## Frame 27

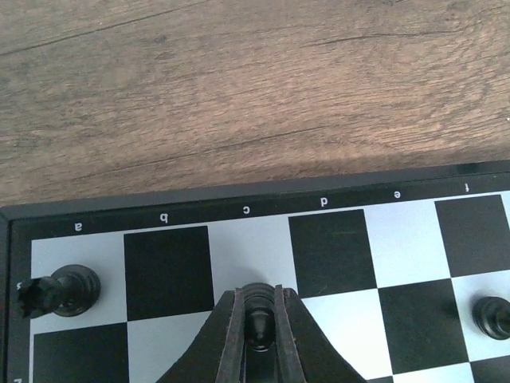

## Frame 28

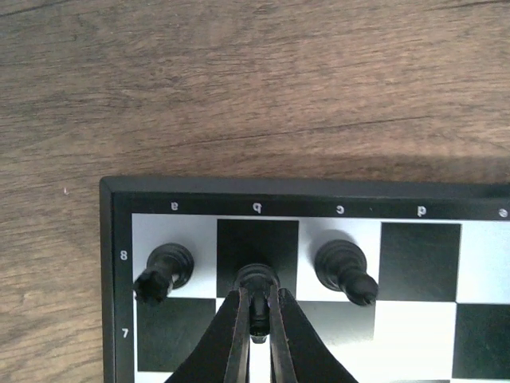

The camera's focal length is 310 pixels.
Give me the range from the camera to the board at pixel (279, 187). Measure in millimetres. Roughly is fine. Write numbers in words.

one hundred nineteen millimetres

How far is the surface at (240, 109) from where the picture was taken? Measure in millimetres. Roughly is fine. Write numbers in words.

one hundred thirty-four millimetres

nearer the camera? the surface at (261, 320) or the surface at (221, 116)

the surface at (261, 320)

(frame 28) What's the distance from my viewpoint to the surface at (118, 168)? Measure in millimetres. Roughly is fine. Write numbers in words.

one hundred thirty-six millimetres

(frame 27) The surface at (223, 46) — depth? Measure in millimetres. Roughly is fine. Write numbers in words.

one hundred fifty-six millimetres

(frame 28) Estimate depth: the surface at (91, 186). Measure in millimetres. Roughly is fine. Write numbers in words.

one hundred thirty-six millimetres

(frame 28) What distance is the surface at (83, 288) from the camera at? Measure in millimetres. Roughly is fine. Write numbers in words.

one hundred thirty-nine millimetres

